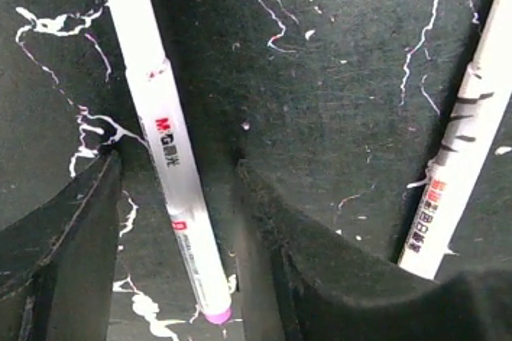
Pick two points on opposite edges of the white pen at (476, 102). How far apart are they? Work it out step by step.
True span ≈ 1.0 cm
Endpoints: (458, 95), (504, 113)
Span in pixels = sqrt((504 - 458)^2 + (113 - 95)^2) = 49 px
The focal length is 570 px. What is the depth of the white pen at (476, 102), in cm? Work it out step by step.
Depth = focal length * true span / span in pixels = 570 * 1.0 / 49 = 11.6 cm
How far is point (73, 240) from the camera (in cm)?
8.6
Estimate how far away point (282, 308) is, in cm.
6.7
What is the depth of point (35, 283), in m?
0.066
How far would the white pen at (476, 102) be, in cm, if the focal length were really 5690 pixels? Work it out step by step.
Depth = focal length * true span / span in pixels = 5690 * 1.0 / 49 = 116.1 cm
